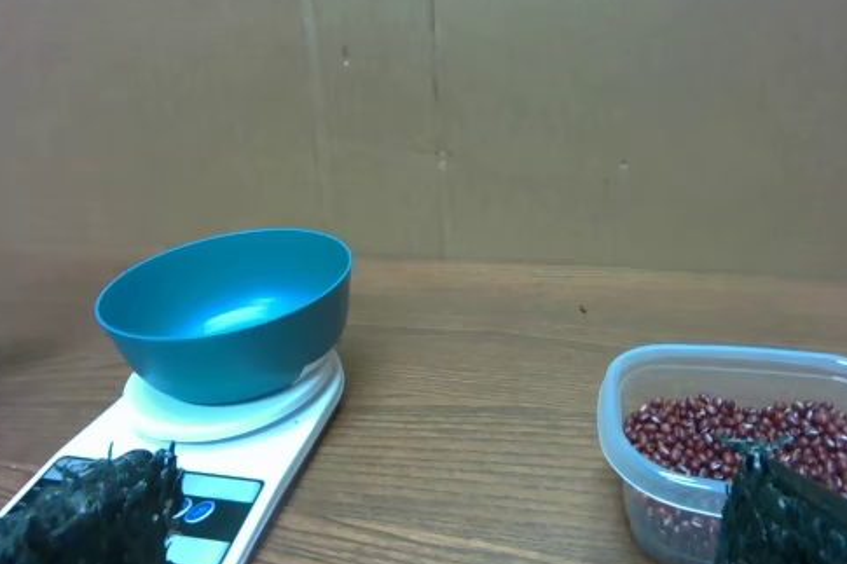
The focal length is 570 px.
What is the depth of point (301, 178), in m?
0.657
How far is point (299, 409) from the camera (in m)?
0.374
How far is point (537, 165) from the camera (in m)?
0.589
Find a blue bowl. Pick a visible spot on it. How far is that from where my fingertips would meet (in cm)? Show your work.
Where the fingertips would meet: at (457, 481), depth ≈ 9.5 cm
Blue bowl: at (224, 313), depth ≈ 45.1 cm
Ahead = object depth − fingertip depth = 45.1 − 9.5 = 35.6 cm
Right of the fingertips ≈ -18.6 cm
Down from the fingertips ≈ -0.3 cm
Distance = √(ahead² + right² + down²) = √(35.6² + (-18.6)² + (-0.3)²) = 40.2 cm
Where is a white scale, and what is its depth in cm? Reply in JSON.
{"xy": [243, 442], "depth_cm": 35.0}
